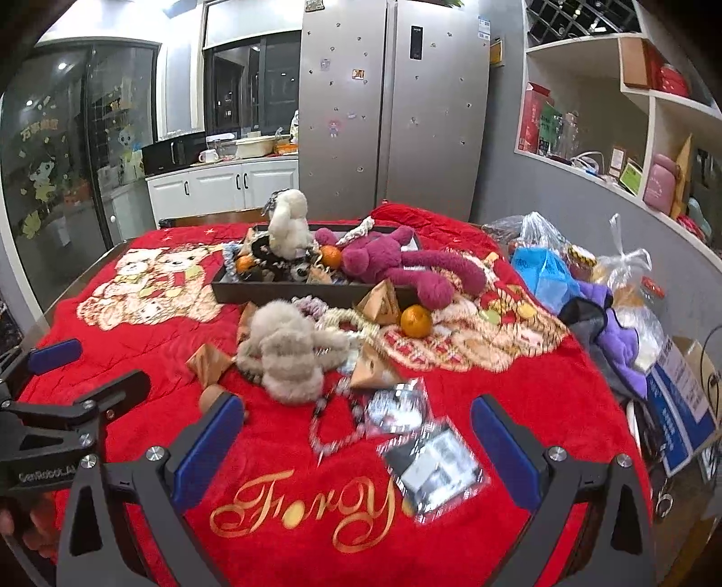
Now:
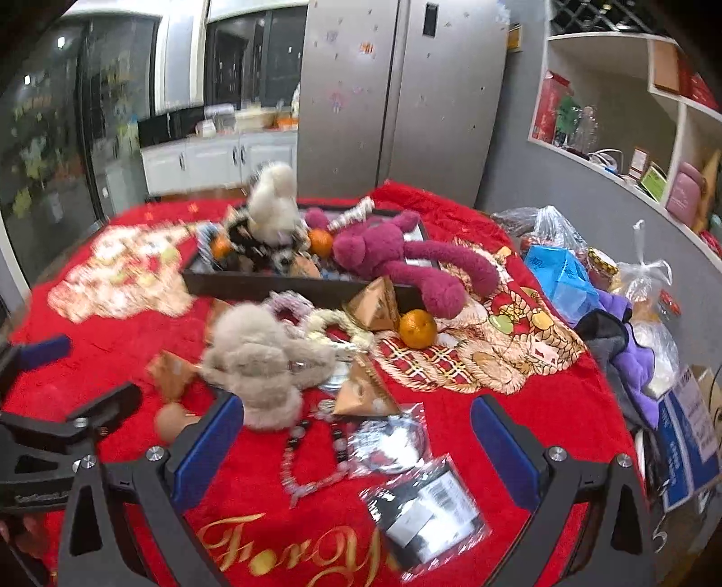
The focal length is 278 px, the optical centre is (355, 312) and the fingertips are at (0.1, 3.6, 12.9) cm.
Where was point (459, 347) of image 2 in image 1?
[452, 336]
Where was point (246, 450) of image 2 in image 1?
[277, 420]
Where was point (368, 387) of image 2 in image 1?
[377, 361]
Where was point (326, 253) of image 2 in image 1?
[335, 265]
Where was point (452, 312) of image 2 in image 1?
[443, 303]
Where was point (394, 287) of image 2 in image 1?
[394, 288]
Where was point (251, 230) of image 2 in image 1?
[271, 247]
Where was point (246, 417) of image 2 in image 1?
[278, 390]
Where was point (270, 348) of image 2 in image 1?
[299, 332]
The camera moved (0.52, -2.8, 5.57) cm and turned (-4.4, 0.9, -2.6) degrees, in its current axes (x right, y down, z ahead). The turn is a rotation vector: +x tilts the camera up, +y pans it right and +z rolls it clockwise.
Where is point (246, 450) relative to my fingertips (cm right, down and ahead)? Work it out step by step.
Match in image 1: (277, 420)
Lens distortion: too large to triangulate
Estimated depth ≈ 18.1 cm
Right of the camera ≈ -8.3 cm
Down from the camera ≈ 10.5 cm
From the fingertips = (right, down, depth) − fingertips = (-8.3, 10.5, 18.1) − (0.1, 3.6, 12.9) = (-8.4, 6.9, 5.2) cm
Would the fingertips close on that exact spot? no
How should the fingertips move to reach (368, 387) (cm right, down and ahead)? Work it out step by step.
Match in image 1: (377, 361)
Lens distortion: small
With the camera's turn undone = (377, 361) rotated by (4.4, -0.9, 2.6) degrees = (371, 340)
Parallax in y = 340 − 387 = -47 px
Pixels from centre = 340 − 312 = 28 px
Depth = (focal length × move down − pixels from centre × move ahead) / parallax = (278 × (-2.8) − 28 × 5.57) / (-47) = (-778.4 − 155.96) / (-47) = -934.36 / (-47) = 19.9 cm
Right of the camera ≈ 0.9 cm
Down from the camera ≈ 5.6 cm
From the fingertips = (right, down, depth) − fingertips = (0.9, 5.6, 19.9) − (0.1, 3.6, 12.9) = (0.8, 2.0, 7.0) cm
Would the fingertips close on that exact spot? no
